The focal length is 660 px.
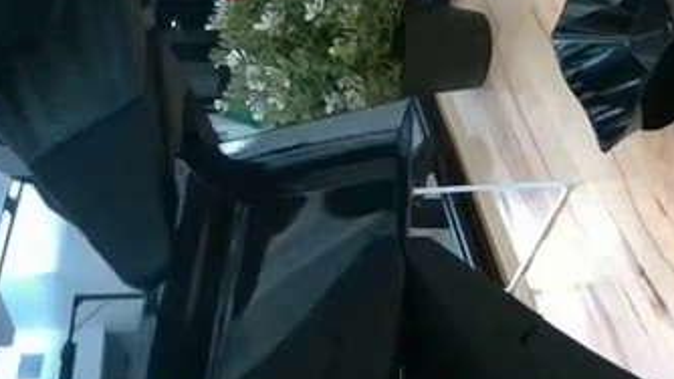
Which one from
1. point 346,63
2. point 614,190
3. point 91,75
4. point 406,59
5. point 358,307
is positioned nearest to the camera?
point 358,307

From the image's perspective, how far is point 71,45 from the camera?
0.155 m

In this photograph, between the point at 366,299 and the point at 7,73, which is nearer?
the point at 366,299

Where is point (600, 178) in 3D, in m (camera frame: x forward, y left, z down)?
(0.387, -0.157, -0.007)

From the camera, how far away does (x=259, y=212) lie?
0.149m

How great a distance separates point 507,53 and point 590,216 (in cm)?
16.1

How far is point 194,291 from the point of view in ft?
0.481

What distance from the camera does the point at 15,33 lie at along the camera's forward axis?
0.152 m

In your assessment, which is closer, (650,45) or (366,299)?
(366,299)

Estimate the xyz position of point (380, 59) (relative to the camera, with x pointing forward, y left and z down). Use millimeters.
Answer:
(476, -32, -96)

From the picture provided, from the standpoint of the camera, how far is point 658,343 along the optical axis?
1.113 ft

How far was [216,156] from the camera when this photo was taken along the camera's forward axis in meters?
0.160

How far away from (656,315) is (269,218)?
272 millimetres

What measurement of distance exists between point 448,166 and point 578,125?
0.208 m

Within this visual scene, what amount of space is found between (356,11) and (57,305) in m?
3.941

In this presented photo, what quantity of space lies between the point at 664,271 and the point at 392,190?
10.11 inches

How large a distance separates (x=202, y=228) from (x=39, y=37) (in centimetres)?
6.0

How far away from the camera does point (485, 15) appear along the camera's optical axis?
21.25 inches

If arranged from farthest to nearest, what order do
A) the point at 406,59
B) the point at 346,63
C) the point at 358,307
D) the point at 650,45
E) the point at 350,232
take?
the point at 406,59, the point at 346,63, the point at 650,45, the point at 350,232, the point at 358,307

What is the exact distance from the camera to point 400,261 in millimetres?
96

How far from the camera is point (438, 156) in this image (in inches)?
24.38

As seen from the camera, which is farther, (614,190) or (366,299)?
(614,190)

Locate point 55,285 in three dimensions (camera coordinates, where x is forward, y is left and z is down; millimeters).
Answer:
(3967, 1691, 572)
